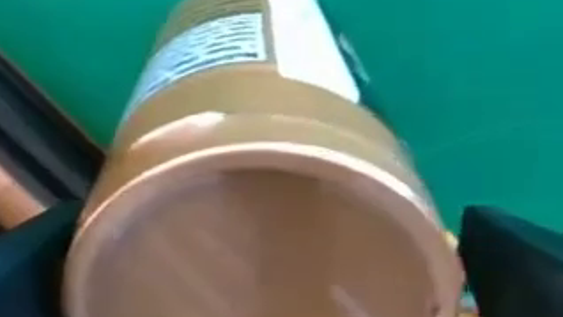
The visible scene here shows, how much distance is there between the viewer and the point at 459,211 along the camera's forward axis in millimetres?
225

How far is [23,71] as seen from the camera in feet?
0.600

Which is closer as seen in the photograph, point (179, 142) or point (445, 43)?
point (179, 142)

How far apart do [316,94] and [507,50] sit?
0.123 metres

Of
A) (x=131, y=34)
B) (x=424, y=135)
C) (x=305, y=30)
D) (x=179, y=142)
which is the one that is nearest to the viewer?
(x=179, y=142)

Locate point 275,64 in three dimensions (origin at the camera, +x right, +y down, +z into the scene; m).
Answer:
(-0.001, -0.016, 0.100)

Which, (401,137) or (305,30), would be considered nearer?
(305,30)

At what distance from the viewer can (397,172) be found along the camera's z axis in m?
0.084

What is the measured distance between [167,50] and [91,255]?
5.4cm

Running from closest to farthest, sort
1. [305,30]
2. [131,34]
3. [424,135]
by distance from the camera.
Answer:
[305,30] < [131,34] < [424,135]

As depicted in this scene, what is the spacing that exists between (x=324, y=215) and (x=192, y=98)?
2.7cm

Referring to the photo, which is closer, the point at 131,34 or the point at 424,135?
the point at 131,34

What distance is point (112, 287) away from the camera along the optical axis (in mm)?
86

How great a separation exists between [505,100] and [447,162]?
0.094 ft

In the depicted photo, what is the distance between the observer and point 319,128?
0.272 ft

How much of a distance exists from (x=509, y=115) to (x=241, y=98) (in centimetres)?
14.4

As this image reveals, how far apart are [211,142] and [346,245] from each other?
2.5cm

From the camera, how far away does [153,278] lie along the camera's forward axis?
3.40 inches

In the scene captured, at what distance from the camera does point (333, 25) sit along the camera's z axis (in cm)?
18.2

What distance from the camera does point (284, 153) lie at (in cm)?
7.7

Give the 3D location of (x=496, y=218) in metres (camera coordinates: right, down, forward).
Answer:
(0.034, 0.010, 0.099)

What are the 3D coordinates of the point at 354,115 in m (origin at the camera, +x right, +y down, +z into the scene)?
(0.011, -0.007, 0.093)

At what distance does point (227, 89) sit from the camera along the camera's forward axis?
0.090 m
